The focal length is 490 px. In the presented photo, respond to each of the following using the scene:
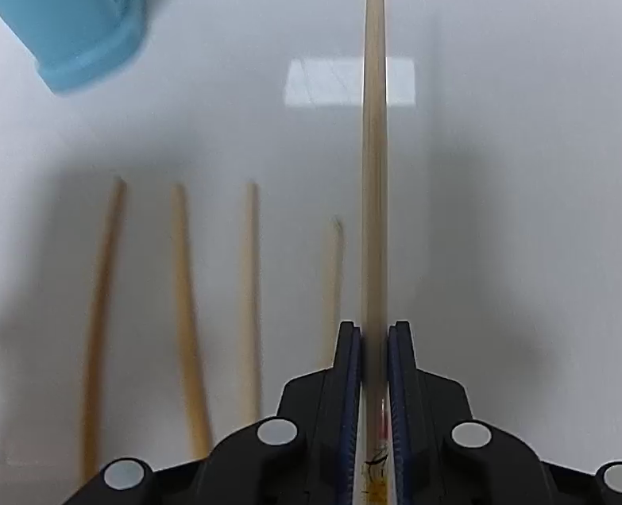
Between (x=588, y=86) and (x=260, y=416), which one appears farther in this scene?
(x=588, y=86)

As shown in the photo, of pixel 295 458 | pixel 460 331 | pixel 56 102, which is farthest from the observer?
pixel 56 102

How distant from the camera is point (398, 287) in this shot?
0.691 feet

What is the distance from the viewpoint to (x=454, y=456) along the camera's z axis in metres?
0.075

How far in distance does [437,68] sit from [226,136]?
12.0 centimetres

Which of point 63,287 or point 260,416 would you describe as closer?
point 260,416

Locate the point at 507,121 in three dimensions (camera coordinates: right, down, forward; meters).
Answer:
(0.100, -0.067, 0.230)

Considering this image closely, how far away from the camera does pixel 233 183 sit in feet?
0.791

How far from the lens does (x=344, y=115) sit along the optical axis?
0.803ft

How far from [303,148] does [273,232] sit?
0.046 m

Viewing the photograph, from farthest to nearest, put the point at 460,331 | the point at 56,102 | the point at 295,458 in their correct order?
the point at 56,102, the point at 460,331, the point at 295,458

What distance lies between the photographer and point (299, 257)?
0.729 feet

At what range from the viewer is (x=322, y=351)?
0.676 feet

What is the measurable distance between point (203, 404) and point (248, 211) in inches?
3.65

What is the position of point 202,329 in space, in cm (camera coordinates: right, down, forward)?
(-5.0, 3.5, 21.8)

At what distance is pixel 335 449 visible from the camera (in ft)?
0.264

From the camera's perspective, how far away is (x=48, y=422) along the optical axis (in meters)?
0.213

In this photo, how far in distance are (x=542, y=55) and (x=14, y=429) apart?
359 mm

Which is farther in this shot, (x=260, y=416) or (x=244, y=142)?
(x=244, y=142)

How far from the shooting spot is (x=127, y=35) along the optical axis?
0.888ft

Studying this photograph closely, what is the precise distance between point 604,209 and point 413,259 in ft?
0.325

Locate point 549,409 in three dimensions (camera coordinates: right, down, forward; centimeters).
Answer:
(9.8, 6.8, 18.2)

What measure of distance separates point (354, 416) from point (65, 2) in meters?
0.261
